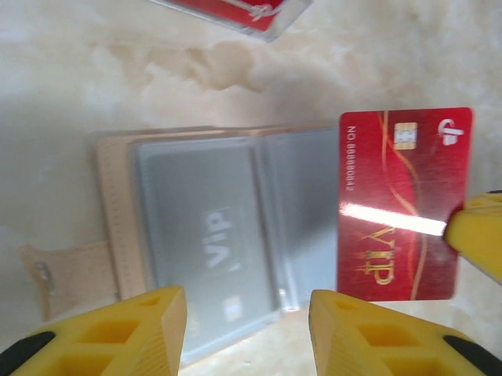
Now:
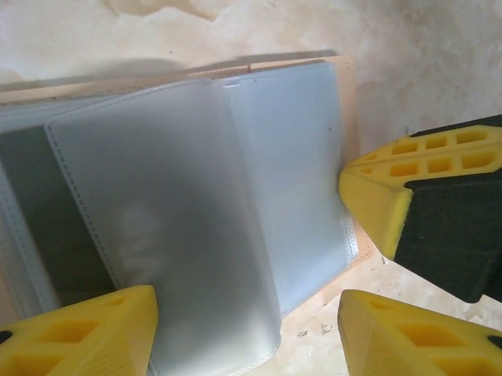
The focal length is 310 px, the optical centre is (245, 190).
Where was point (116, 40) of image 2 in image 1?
[204, 105]
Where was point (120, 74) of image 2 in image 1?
[205, 126]
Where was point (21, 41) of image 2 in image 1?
[153, 105]
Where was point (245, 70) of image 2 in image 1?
[280, 126]
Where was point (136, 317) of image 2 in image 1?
on the gripper
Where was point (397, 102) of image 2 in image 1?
hidden
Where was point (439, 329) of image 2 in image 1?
on the gripper
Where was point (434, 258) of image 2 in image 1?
moved
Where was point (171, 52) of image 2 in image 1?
[235, 113]
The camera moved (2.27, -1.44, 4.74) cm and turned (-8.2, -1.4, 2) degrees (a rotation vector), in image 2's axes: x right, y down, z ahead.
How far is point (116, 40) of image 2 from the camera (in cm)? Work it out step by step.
Same point in image 1: (204, 105)
Lens distortion: small
Corrected for the turn = (204, 105) rotated by (8.2, 1.4, -2) degrees = (206, 57)
Shift in x = 206 − 116 = 90 px
Pixels from centre = 206 − 245 = -39 px
Depth = (focal length × move right − pixels from centre × move ahead) / shift = (310 × 2.27 − (-39) × 4.74) / 90 = (703.7 − (-184.86)) / 90 = 888.56 / 90 = 9.9 cm
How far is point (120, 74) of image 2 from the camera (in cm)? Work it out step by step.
Same point in image 1: (205, 126)
Lens distortion: small
Corrected for the turn = (205, 126) rotated by (8.2, 1.4, -2) degrees = (208, 80)
Shift in x = 208 − 120 = 88 px
Pixels from centre = 208 − 245 = -37 px
Depth = (focal length × move right − pixels from centre × move ahead) / shift = (310 × 2.27 − (-37) × 4.74) / 88 = (703.7 − (-175.38)) / 88 = 879.08 / 88 = 10.0 cm
